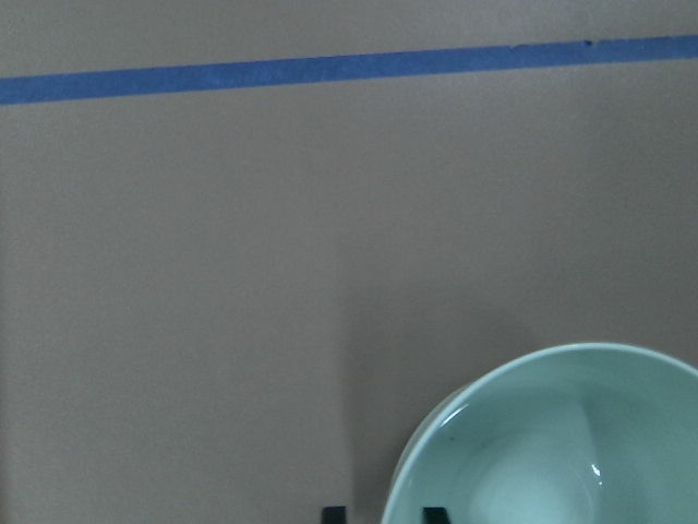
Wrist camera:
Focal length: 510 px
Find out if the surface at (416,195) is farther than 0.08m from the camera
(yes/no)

Yes

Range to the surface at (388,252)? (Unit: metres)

0.184

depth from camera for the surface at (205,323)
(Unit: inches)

6.9

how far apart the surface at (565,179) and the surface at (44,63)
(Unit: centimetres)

19.7

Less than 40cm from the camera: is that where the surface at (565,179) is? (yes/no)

Yes

